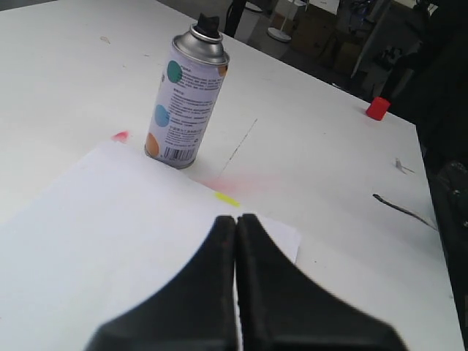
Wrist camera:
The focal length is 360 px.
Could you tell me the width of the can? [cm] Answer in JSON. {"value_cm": 5.9}
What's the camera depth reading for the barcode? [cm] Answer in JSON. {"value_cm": 38.9}
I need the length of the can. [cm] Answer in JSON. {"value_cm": 15.9}
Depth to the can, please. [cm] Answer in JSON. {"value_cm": 35.3}
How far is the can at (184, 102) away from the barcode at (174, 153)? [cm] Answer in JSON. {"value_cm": 6.3}
